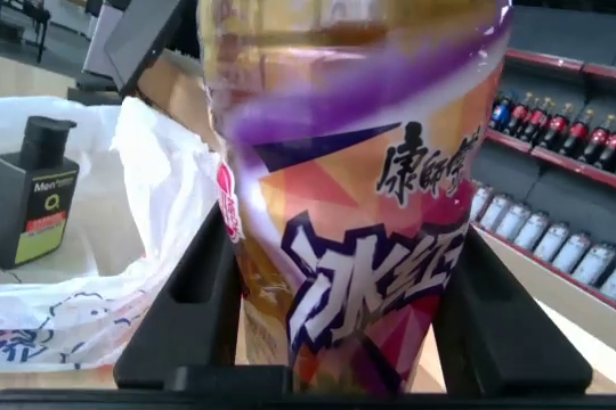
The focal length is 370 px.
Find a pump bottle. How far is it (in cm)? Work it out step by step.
Location: (25, 194)
Endpoints: (15, 266), (45, 118)
Size in the image = sqrt((45 - 15)^2 + (266 - 118)^2) = 151 px
Real size ≈ 13.4 cm
Distance from the camera = focal length * real size / size in the image = 370 * 13.4 / 151 = 32.8 cm
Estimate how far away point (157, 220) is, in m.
0.250
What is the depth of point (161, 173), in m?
0.262
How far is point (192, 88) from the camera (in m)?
0.804
